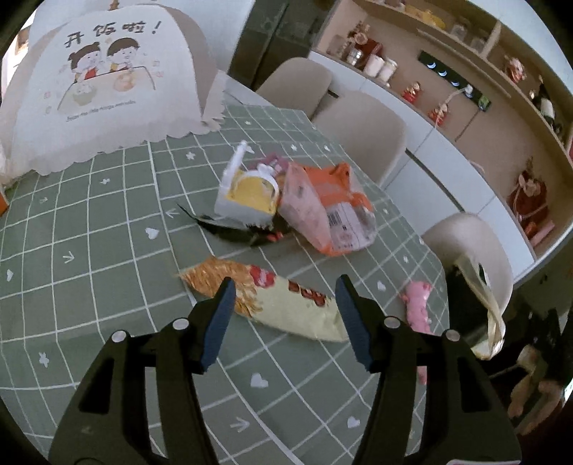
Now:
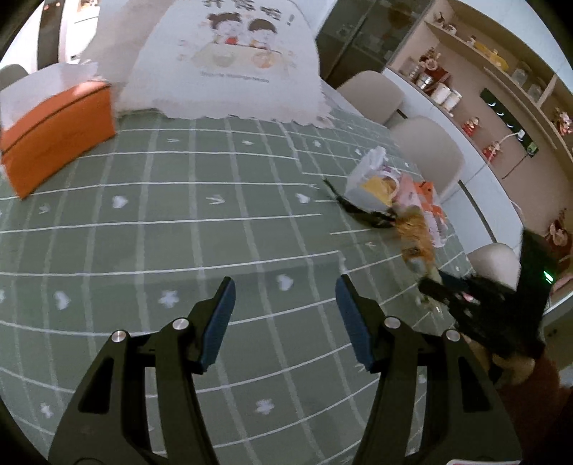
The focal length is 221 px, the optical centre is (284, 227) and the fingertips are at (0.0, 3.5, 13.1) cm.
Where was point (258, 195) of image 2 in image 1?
[106, 242]
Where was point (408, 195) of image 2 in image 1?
[296, 192]
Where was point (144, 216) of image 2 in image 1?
[22, 286]
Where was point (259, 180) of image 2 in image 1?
[108, 224]
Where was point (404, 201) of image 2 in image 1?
[291, 202]
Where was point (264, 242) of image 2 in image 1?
[105, 296]
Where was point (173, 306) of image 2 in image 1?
[47, 366]
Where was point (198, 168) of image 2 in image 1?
[57, 225]
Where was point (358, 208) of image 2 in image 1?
[224, 226]
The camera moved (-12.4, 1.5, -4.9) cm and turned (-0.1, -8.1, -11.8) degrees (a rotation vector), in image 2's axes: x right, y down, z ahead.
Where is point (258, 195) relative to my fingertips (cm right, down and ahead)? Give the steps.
In image 1: (106, 242)
Lens distortion: too large to triangulate
Estimated depth ~ 23.2 cm
Right of the camera = (x - centre x) * depth / focal length = (258 - 284) * 23.2 / 221 = -2.7 cm
Down from the camera = (y - centre y) * depth / focal length = (195 - 227) * 23.2 / 221 = -3.4 cm
From the fingertips = (right, down, depth) - fingertips = (-2.7, -3.4, 23.2) - (0.0, 3.5, 13.1) = (-2.7, -6.9, 10.1) cm
Would closing now pinch that exact spot? no
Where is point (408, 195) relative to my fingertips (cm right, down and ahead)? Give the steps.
In image 1: (296, 192)
Lens distortion: too large to triangulate
Estimated depth ~ 27.2 cm
Right of the camera ~ 17.4 cm
Down from the camera ~ -4.6 cm
From the fingertips = (right, down, depth) - fingertips = (17.4, -4.6, 27.2) - (0.0, 3.5, 13.1) = (17.4, -8.1, 14.1) cm
Would closing now pinch that exact spot? no
